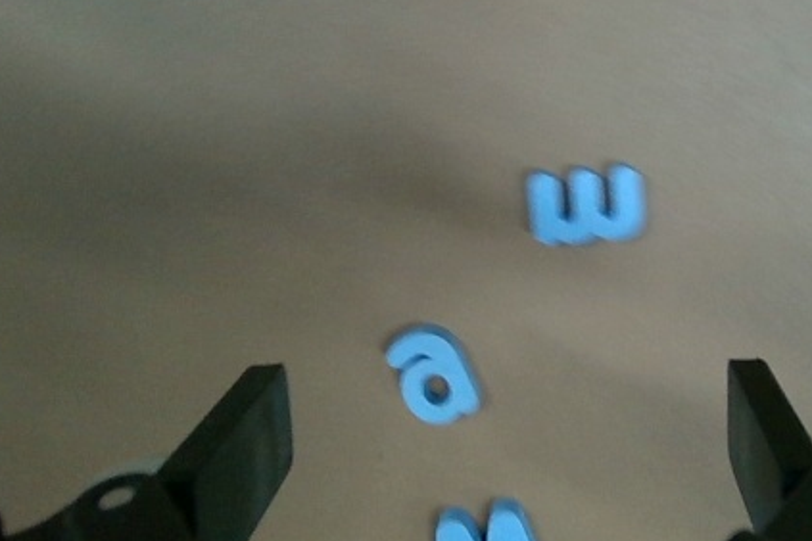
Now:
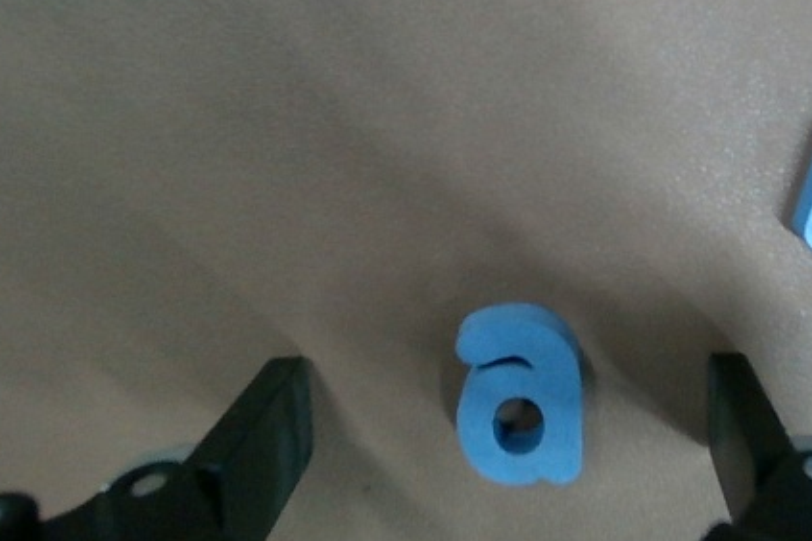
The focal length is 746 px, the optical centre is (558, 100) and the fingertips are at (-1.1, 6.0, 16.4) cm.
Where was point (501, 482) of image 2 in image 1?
[445, 424]
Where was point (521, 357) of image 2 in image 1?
[424, 354]
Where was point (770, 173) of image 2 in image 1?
[513, 209]
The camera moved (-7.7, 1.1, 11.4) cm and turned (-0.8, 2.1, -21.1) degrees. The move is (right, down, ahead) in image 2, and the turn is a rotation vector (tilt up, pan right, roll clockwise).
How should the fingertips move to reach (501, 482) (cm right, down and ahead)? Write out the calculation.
Match in image 1: (445, 424)
Lens distortion: small
Without the rotation = (445, 424) rotated by (0.8, -2.1, 21.1) degrees = (310, 347)
Parallax in x = 310 - 501 = -191 px
Pixels from centre = 310 - 558 = -248 px
Depth = (focal length · move right - pixels from centre · move ahead) / parallax = (746 · (-7.7) - (-248) · 11.4) / (-191) = (-5744.2 - (-2827.2)) / (-191) = -2917 / (-191) = 15.3 cm
Right of the camera = (x - centre x) · depth / focal length = (501 - 558) · 15.3 / 746 = -1.2 cm
Down from the camera = (y - centre y) · depth / focal length = (482 - 100) · 15.3 / 746 = 7.8 cm
From the fingertips = (right, down, depth) - fingertips = (-1.2, 7.8, 15.3) - (-1.1, 6.0, 16.4) = (-0.1, 1.8, -1.1) cm
Would the fingertips close on that exact spot? maybe
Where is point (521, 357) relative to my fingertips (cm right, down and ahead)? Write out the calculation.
Match in image 1: (424, 354)
Lens distortion: small
Without the rotation = (424, 354) rotated by (0.8, -2.1, 21.1) degrees = (315, 275)
Parallax in x = 315 - 521 = -206 px
Pixels from centre = 315 - 558 = -243 px
Depth = (focal length · move right - pixels from centre · move ahead) / parallax = (746 · (-7.7) - (-243) · 11.4) / (-206) = (-5744.2 - (-2770.2)) / (-206) = -2974 / (-206) = 14.4 cm
Right of the camera = (x - centre x) · depth / focal length = (521 - 558) · 14.4 / 746 = -0.7 cm
Down from the camera = (y - centre y) · depth / focal length = (357 - 100) · 14.4 / 746 = 5.0 cm
From the fingertips = (right, down, depth) - fingertips = (-0.7, 5.0, 14.4) - (-1.1, 6.0, 16.4) = (0.4, -1.0, -2.0) cm
Would the fingertips close on that exact spot? maybe
